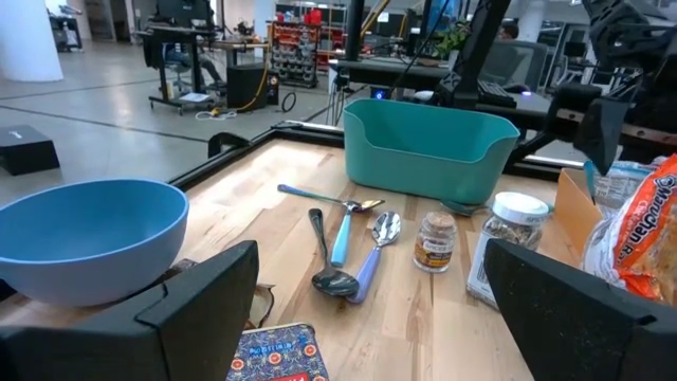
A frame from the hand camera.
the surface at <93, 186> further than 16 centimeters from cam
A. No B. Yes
B.
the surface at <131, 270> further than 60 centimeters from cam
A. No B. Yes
A.
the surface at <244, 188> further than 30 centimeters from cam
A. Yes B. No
A.
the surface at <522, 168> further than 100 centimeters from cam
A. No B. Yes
A.
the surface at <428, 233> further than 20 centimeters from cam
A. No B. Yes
B.
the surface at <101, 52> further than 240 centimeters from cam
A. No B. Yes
B.
